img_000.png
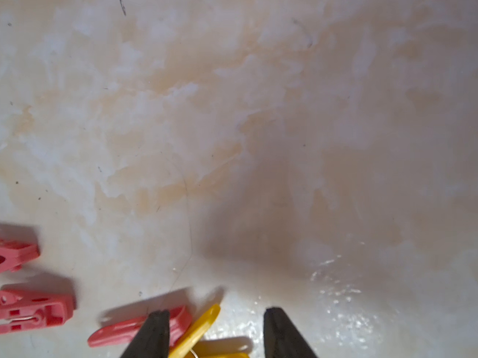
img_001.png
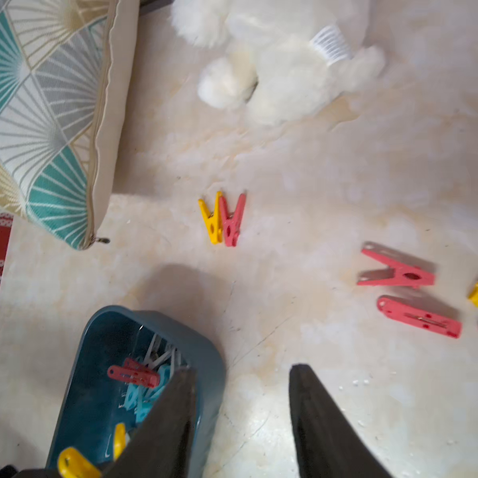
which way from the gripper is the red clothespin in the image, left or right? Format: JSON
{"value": "right"}

